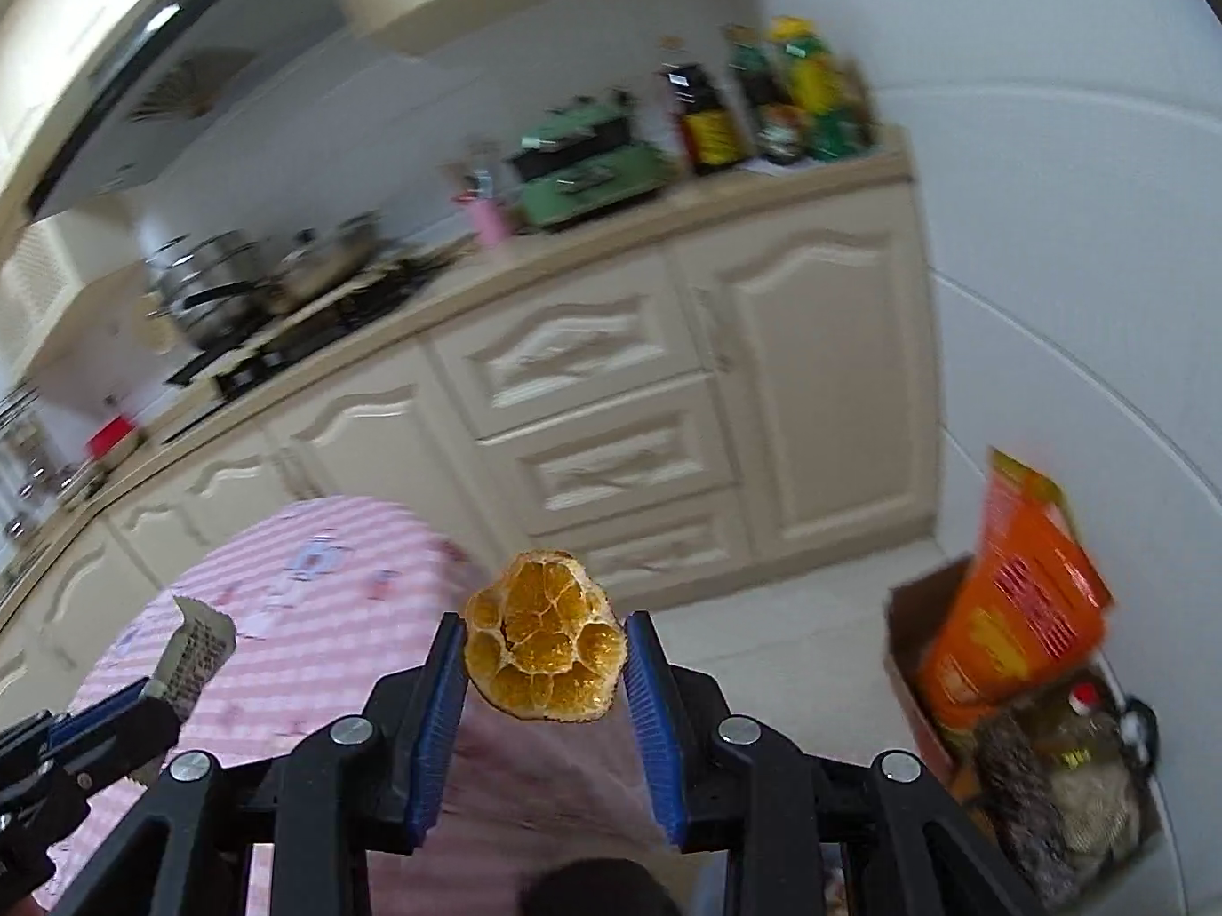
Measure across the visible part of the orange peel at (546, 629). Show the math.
Actual size ≈ 3.9 cm
Opposite edges: (542, 721), (550, 550)
Size in pixels = √((550 - 542)² + (721 - 550)²) = 171 px
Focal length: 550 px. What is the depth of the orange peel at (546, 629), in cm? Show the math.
Distance from the camera = focal length · actual size / size in pixels = 550 · 3.9 / 171 = 12.5 cm
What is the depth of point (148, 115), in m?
0.811
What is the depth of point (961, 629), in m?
0.593
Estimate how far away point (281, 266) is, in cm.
94.8
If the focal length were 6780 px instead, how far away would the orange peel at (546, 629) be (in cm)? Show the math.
Distance from the camera = focal length · actual size / size in pixels = 6780 · 3.9 / 171 = 154.6 cm
